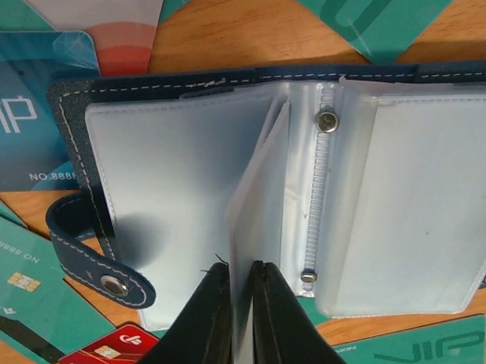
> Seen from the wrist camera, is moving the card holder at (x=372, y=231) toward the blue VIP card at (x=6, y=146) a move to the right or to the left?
Left
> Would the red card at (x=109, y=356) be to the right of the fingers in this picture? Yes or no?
No
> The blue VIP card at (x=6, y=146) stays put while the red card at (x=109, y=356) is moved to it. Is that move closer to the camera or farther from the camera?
Closer
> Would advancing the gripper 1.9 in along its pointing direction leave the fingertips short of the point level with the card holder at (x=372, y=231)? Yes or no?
No
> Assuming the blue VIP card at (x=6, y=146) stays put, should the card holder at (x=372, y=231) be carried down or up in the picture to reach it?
Up
